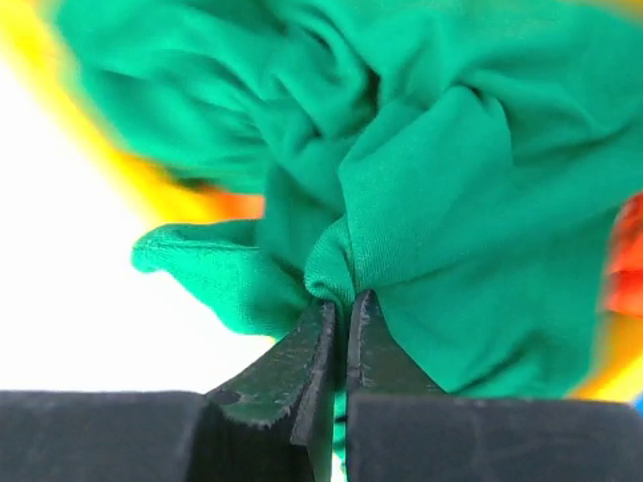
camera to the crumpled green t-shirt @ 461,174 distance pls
It's roughly 17.4 cm from the lens.
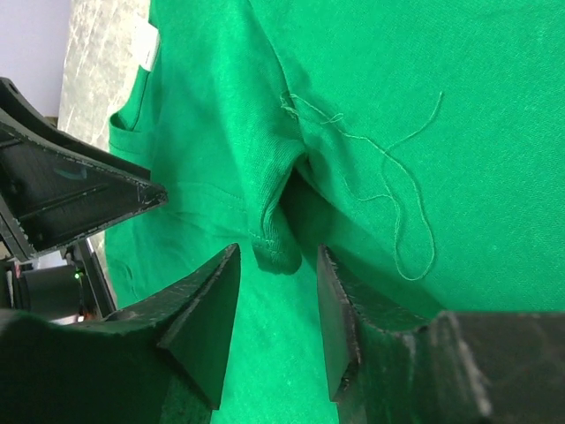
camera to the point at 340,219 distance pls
It's roughly 14.6 cm from the lens.
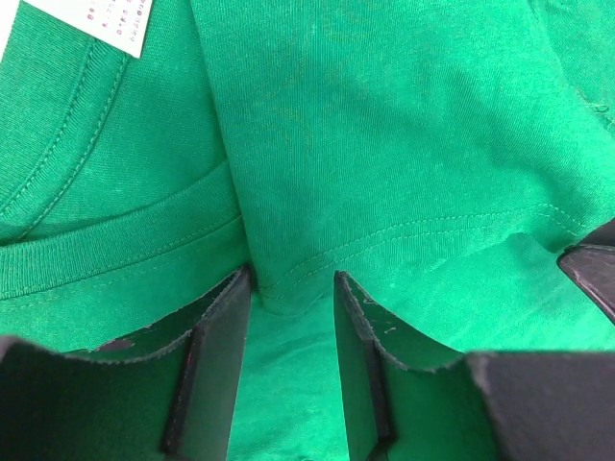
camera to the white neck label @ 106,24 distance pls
It's roughly 9.7 cm from the lens.
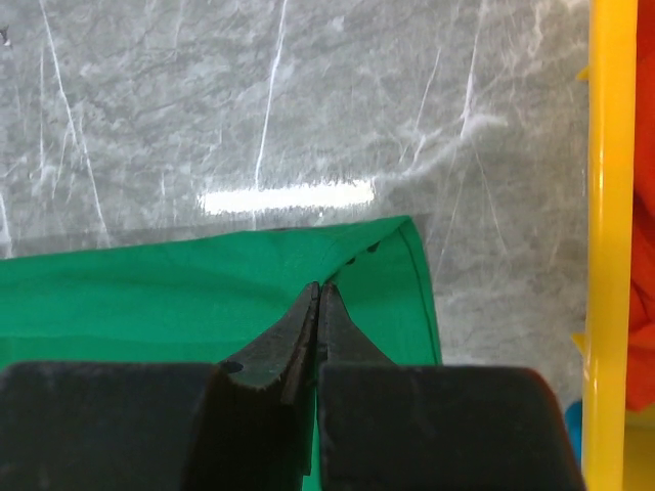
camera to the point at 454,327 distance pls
It's roughly 22.8 cm from the lens.
